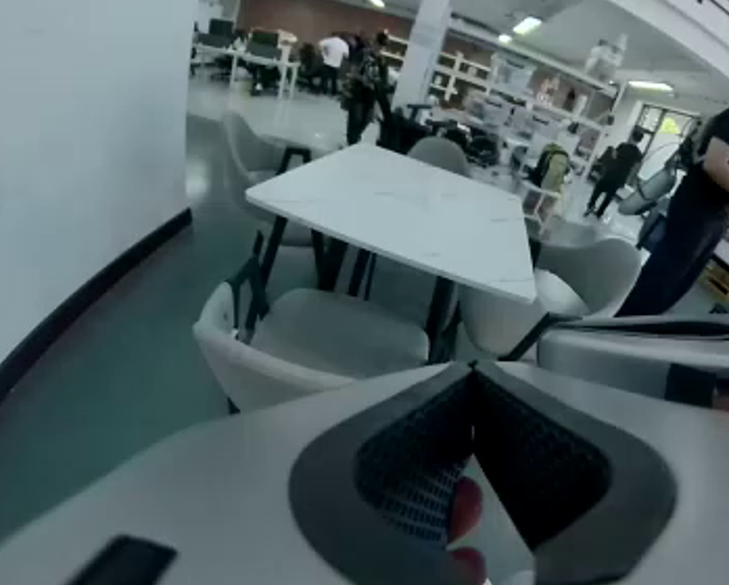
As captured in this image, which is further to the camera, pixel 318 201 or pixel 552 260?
pixel 552 260

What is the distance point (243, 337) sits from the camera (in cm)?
135.3

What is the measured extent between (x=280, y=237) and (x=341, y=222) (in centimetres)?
46.9

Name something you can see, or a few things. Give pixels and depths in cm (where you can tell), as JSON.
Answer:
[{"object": "chair", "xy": [328, 341], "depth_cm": 84.5}, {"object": "table", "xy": [400, 216], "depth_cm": 77.6}, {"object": "person", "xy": [702, 197]}]

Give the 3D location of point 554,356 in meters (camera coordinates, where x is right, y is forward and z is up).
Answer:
(0.077, 0.120, -0.031)

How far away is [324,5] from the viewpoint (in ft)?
14.644

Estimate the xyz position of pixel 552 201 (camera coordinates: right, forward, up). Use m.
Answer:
(1.725, 2.493, 0.797)

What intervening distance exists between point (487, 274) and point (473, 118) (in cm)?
248.1

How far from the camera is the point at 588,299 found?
0.981m

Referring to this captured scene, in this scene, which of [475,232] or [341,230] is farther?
[475,232]

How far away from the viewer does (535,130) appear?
92.43 inches

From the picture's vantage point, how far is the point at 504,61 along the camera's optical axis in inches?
85.75

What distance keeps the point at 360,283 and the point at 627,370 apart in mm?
1370

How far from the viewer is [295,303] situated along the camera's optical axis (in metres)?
0.925

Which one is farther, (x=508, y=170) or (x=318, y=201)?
(x=508, y=170)

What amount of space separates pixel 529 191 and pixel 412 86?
58.49 inches

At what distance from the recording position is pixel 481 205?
0.923 meters

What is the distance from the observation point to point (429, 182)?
99.9 cm
